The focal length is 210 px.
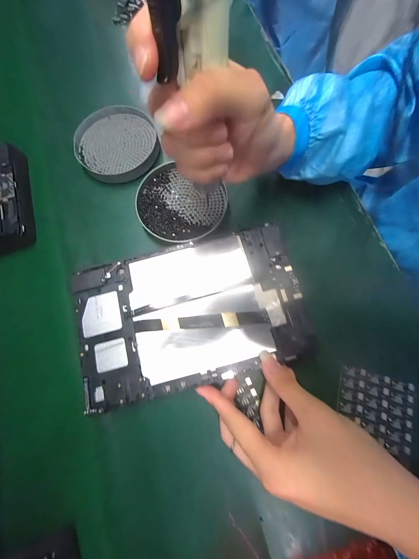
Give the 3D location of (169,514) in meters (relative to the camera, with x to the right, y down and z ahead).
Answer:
(-0.051, 0.294, 0.265)

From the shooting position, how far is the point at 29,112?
390 mm

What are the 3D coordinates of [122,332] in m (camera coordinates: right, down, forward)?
(-0.094, 0.057, 0.229)

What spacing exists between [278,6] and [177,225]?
0.60 meters

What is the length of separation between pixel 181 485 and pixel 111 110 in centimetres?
54.9

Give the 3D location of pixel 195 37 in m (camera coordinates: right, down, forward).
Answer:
(-0.007, -0.131, 0.115)

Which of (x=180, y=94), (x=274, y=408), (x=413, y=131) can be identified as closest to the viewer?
(x=180, y=94)

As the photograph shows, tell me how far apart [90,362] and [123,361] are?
34 mm

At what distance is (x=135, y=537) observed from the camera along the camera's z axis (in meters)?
0.24

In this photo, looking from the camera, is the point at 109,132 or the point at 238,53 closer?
the point at 109,132

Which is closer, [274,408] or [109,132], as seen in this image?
[274,408]

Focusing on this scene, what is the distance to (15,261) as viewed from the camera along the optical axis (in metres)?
0.29

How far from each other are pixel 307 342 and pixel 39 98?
0.59m

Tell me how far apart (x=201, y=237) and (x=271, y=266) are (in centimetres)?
8.9

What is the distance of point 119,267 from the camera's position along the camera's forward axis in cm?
24.2

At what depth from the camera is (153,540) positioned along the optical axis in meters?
0.24

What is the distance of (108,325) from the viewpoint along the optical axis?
9.04 inches

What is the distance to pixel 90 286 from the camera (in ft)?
0.78

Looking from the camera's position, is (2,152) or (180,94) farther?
(2,152)

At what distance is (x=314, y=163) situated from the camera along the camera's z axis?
232mm

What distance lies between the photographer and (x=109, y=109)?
31.2 centimetres

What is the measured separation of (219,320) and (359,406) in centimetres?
17.5

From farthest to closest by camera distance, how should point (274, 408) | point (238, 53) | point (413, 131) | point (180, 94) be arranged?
1. point (238, 53)
2. point (413, 131)
3. point (274, 408)
4. point (180, 94)
